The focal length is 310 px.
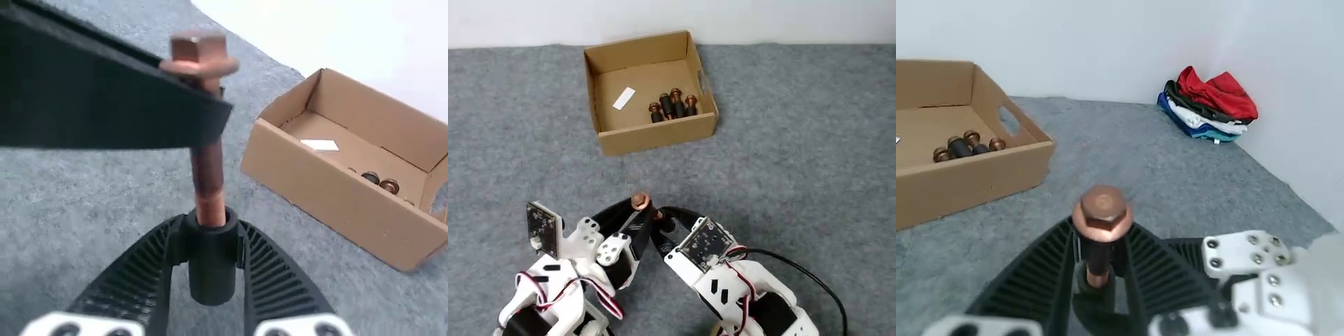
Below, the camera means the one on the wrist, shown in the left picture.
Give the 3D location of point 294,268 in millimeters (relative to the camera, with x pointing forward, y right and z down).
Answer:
(98, 20, 31)

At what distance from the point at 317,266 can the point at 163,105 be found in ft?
0.825

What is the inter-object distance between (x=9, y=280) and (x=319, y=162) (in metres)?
0.253

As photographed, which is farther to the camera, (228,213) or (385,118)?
(385,118)

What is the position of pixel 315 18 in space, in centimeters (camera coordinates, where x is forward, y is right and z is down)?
(48.8, 13.0, -23.1)

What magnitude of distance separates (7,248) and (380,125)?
422mm

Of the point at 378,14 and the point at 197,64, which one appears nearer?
the point at 197,64

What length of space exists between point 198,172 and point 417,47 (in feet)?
1.402

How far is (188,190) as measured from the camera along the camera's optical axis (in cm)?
30.5

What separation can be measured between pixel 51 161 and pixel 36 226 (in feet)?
0.232

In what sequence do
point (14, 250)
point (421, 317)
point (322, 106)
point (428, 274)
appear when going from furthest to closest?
point (322, 106)
point (428, 274)
point (421, 317)
point (14, 250)

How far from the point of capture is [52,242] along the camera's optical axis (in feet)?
0.790

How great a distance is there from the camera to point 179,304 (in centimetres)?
23.0

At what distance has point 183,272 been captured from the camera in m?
0.247

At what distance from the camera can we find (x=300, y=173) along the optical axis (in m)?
0.299

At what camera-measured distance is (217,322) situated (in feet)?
0.747

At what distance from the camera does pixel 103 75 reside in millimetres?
54

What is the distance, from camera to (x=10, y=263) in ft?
0.733

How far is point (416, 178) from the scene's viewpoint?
39.9 cm

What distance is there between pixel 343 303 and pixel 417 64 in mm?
331

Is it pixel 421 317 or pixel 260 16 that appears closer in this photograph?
pixel 421 317

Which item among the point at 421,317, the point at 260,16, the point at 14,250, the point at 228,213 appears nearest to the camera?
the point at 228,213

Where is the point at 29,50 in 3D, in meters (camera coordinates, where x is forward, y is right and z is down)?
(0.046, -0.029, -0.017)
